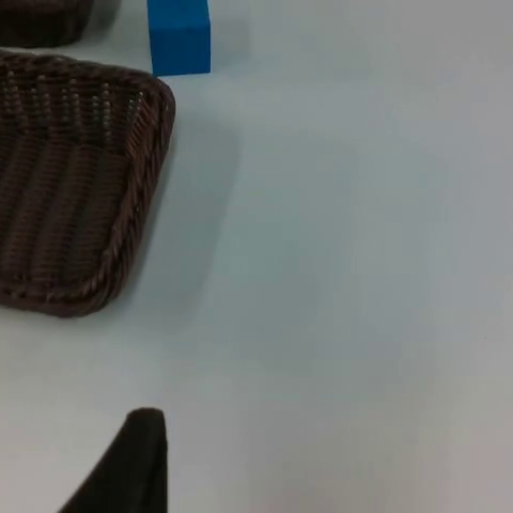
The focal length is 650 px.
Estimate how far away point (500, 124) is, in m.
0.52
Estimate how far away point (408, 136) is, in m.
0.52
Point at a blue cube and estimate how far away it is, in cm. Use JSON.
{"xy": [179, 21], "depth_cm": 51.1}
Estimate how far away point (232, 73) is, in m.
0.55
